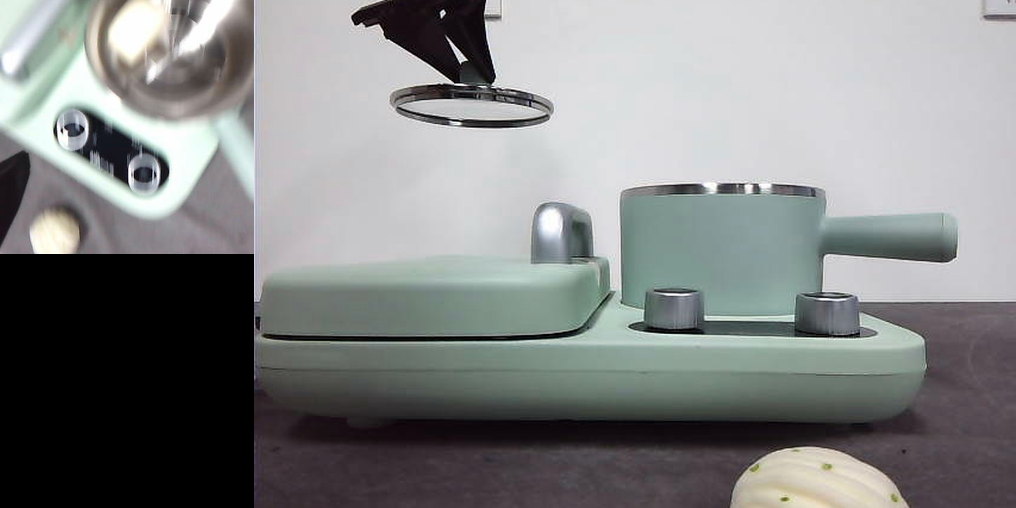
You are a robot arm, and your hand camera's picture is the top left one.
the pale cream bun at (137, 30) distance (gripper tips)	6.8 in
